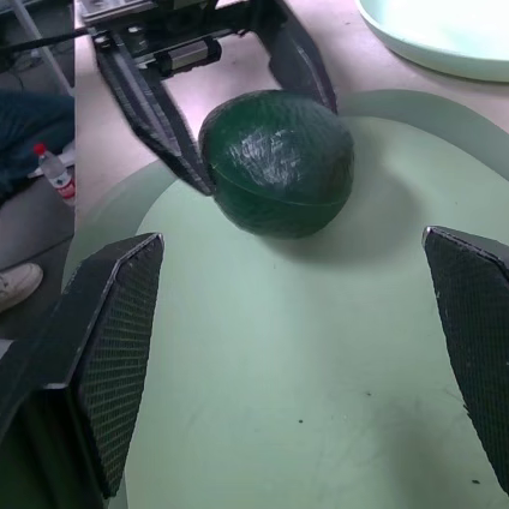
the avocado @ column 280, row 160 width across	2.2 inches.
camera depth of the avocado @ column 280, row 160	6.5 inches.
